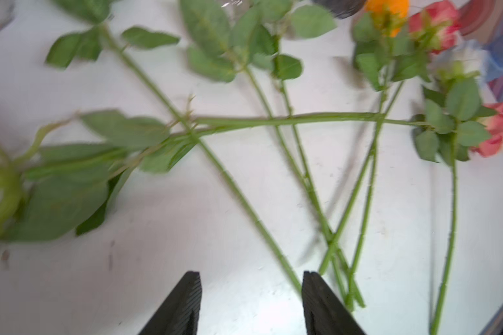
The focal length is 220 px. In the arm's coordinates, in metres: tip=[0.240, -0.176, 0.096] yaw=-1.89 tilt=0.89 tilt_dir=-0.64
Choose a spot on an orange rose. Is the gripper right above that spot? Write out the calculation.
Orange rose: pixel (387, 5)
Spot straight below the gripper: (209, 268)
Gap right in the image ≈ 0.229 m
Gap up in the image ≈ 0.323 m
Image right, in the arm's axes = (cos(yaw), sin(yaw)) = (cos(-1.89), sin(-1.89)) = (-0.314, -0.949)
Image up, in the arm's axes = (-sin(yaw), cos(yaw)) = (0.949, -0.314)
Move = gap right * image right + gap up * image up = 0.229 * (-0.314, -0.949) + 0.323 * (0.949, -0.314) = (0.235, -0.319) m
Goal = tip + move = (0.240, -0.176) + (0.235, -0.319) = (0.475, -0.495) m
Length of the move = sqrt(0.235^2 + (-0.319)^2) = 0.396 m
Lined up (within 0.02 m)? 0.396 >= 0.02, so no
